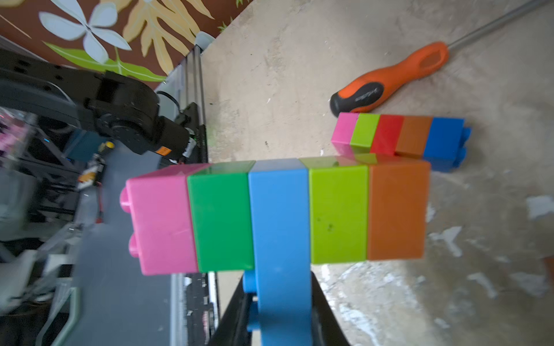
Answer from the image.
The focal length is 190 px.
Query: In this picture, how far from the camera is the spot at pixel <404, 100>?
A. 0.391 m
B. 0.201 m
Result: B
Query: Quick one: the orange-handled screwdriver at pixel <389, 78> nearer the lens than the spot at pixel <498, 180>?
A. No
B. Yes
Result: A
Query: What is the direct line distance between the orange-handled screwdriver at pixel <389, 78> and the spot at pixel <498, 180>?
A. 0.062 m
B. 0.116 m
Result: B
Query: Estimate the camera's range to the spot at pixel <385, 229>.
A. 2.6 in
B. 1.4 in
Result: A
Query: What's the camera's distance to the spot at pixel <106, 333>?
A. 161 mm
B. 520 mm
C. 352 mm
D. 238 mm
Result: C
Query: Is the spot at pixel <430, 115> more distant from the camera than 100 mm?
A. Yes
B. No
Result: A
